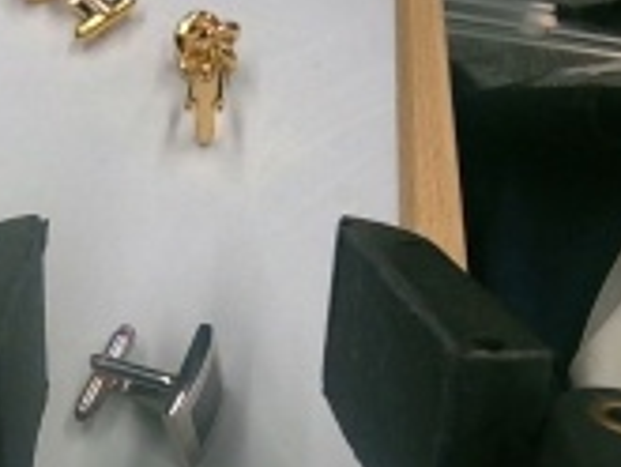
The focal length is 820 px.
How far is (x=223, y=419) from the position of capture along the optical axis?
12.5 centimetres

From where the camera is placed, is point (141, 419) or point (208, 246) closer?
point (141, 419)

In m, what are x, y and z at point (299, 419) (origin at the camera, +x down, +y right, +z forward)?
(0.029, -0.002, 0.128)

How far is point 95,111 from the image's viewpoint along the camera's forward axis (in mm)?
159

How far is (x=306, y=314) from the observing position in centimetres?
14.1

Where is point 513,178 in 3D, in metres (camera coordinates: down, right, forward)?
(-0.016, 0.059, 0.264)

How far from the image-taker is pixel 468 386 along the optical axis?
2.97 inches

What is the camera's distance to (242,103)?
169 mm

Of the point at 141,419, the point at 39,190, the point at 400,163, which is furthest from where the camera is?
the point at 400,163

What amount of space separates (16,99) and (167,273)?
0.050 metres

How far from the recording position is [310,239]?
0.495 ft

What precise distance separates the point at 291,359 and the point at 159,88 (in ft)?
0.215

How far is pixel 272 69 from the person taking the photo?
0.579 ft

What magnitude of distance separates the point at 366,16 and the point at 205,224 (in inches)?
2.82

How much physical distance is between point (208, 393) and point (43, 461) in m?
0.027

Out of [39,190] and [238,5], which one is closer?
[39,190]

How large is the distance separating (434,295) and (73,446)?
2.44 inches

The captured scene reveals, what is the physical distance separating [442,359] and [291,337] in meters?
0.063

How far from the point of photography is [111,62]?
0.168 metres

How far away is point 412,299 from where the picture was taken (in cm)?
8.5

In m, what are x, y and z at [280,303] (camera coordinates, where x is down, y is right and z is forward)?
(0.012, -0.005, 0.141)

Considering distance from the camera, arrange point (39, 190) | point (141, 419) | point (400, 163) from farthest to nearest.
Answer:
point (400, 163) → point (39, 190) → point (141, 419)

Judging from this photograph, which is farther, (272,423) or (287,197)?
(287,197)
